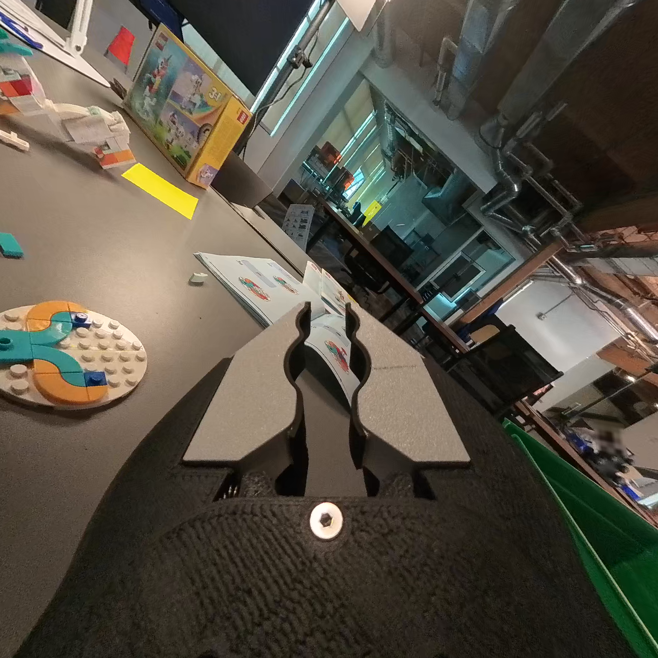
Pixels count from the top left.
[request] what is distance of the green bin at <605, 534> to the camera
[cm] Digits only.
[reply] 31.1
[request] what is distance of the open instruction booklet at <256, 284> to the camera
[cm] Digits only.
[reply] 33.6
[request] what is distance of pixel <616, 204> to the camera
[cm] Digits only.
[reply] 342.4
